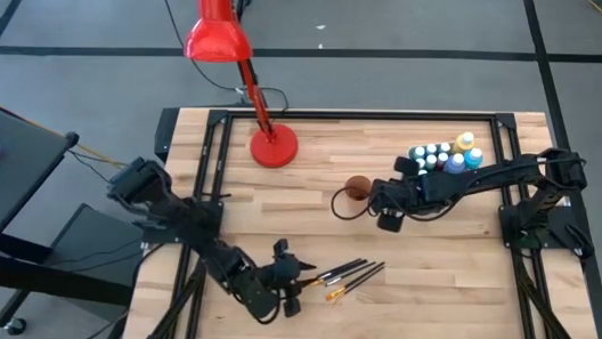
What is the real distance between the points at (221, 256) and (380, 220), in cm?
37.6
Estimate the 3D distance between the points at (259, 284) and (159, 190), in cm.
28.0
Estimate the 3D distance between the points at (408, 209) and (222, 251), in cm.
39.8
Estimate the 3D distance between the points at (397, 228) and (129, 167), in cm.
59.8
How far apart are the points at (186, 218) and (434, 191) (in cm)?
49.0
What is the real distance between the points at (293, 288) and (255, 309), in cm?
12.7
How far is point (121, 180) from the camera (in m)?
0.660
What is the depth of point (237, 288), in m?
0.767
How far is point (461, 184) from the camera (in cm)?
72.3
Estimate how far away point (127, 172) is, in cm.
66.6
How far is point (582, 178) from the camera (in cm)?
66.1
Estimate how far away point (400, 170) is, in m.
0.900
